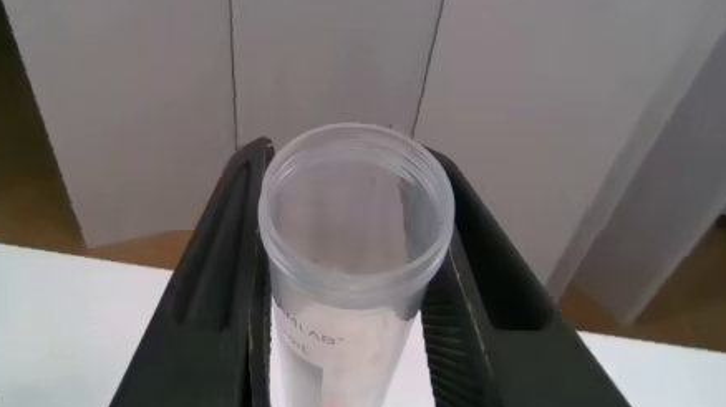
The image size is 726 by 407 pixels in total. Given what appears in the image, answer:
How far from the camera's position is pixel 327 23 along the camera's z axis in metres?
1.007

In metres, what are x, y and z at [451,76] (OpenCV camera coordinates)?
(0.163, -0.241, 1.038)

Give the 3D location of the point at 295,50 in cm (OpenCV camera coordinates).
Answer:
(-13.5, -30.5, 104.7)

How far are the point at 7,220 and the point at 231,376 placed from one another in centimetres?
163.1

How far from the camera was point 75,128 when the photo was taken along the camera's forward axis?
1076mm

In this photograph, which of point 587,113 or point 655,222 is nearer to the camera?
point 587,113

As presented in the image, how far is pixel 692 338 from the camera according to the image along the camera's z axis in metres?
1.321

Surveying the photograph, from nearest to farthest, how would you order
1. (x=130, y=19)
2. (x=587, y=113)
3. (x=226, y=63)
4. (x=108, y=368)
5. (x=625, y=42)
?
1. (x=108, y=368)
2. (x=625, y=42)
3. (x=587, y=113)
4. (x=130, y=19)
5. (x=226, y=63)

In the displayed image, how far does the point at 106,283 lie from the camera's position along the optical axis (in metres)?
0.394

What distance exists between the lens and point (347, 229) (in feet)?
0.363

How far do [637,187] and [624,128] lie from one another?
37.1cm

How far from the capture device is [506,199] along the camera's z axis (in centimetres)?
105.9

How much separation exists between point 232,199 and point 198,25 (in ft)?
3.266

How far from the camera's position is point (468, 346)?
8.3 centimetres

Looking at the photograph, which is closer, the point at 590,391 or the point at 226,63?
the point at 590,391

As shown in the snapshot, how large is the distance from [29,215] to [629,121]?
1.448 metres

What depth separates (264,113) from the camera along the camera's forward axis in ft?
3.772

